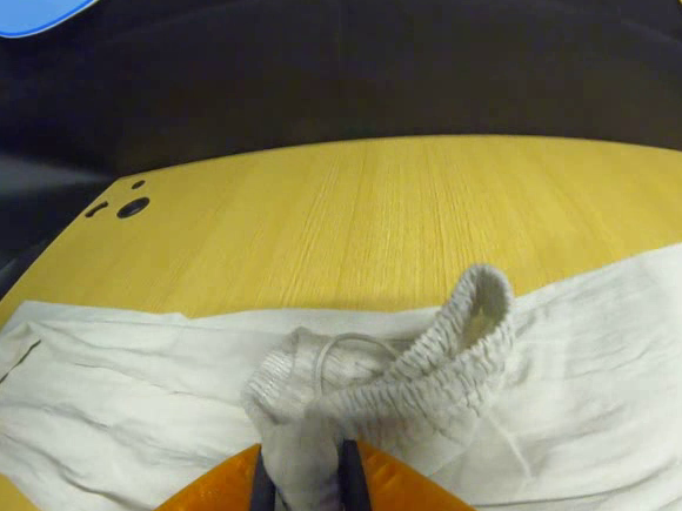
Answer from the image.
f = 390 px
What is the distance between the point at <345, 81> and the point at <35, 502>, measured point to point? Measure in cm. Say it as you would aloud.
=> Sixty centimetres
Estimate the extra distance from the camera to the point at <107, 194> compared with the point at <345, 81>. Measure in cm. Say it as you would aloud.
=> Fifteen centimetres
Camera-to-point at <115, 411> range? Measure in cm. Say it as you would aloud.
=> Twenty-three centimetres
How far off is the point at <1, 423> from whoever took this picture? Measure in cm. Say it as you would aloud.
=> Twenty-one centimetres
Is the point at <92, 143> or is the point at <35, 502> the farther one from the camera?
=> The point at <92, 143>
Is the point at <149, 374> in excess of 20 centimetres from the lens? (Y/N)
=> Y
